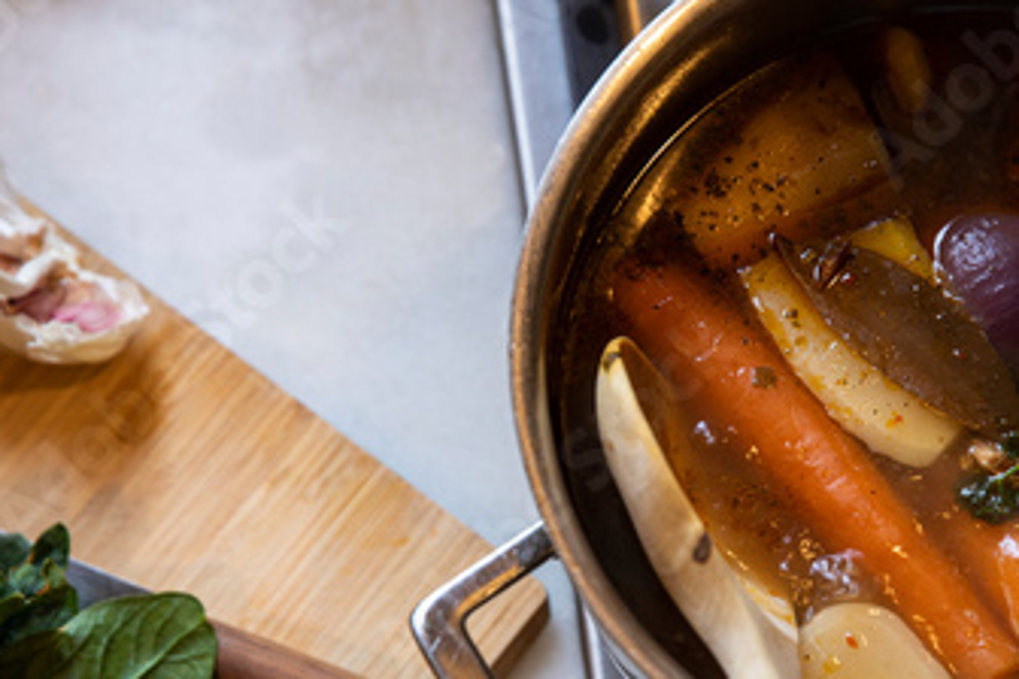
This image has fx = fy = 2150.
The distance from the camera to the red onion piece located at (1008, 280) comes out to 64.1 cm.
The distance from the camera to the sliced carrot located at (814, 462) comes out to 63.6 cm.
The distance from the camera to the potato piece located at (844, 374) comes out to 64.2 cm.
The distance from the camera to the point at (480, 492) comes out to 75.6 cm.
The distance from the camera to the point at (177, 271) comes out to 78.0 cm.
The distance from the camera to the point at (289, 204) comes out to 78.2 cm.
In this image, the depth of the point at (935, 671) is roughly 61.6 cm.
